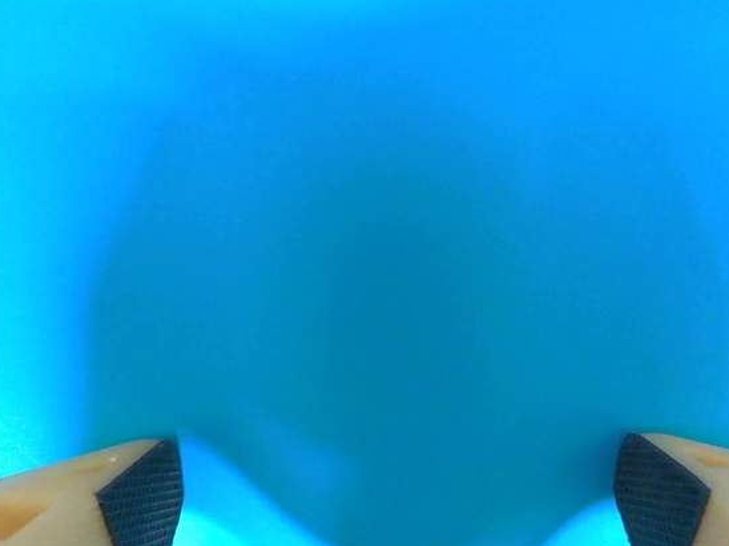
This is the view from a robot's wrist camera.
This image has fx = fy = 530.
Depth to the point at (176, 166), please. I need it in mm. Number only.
84

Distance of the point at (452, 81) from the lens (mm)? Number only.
78

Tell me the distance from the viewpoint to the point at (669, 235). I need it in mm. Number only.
81

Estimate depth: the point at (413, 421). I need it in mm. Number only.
91

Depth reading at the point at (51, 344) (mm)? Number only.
92

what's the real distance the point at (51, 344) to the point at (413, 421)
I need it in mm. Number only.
64

